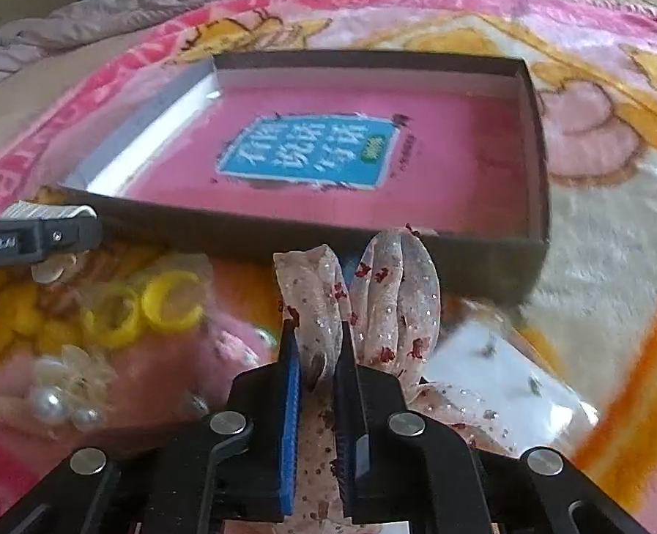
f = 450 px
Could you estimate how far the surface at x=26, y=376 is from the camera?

Maybe 8.4 inches.

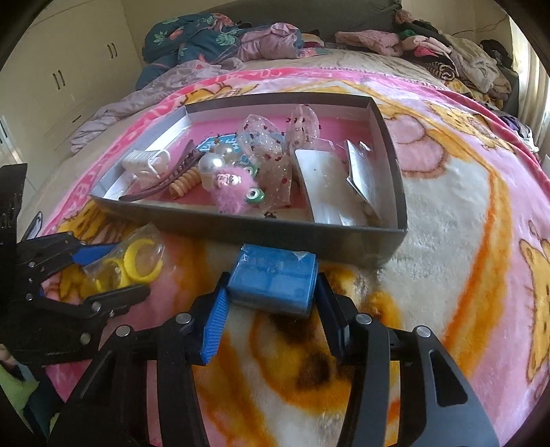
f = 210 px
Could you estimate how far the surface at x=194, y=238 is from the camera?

Maybe 6.2 inches.

